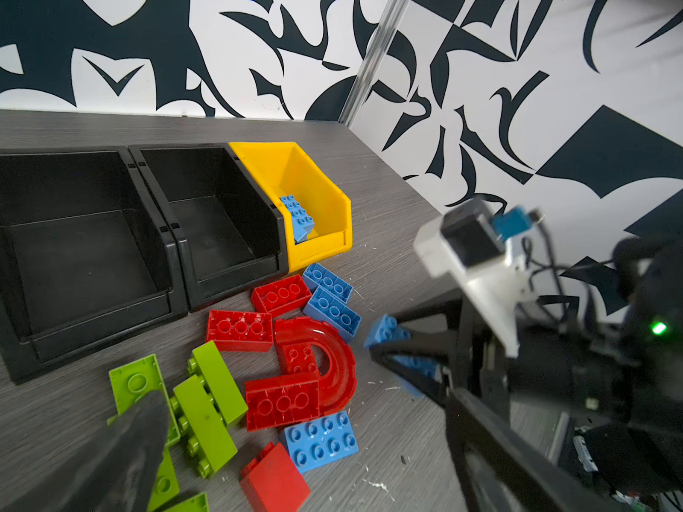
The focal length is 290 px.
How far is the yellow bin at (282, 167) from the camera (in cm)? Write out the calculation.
True span ≈ 18.7 cm
Edge pixels: (275, 142), (329, 256)
Apparent span = √((329 - 275)² + (256 - 142)²) = 126 px
Distance from the camera = focal length · true span / apparent span = 290 · 18.7 / 126 = 43.0 cm
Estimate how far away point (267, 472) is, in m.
0.213
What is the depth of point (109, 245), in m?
0.317
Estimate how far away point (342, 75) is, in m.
0.775
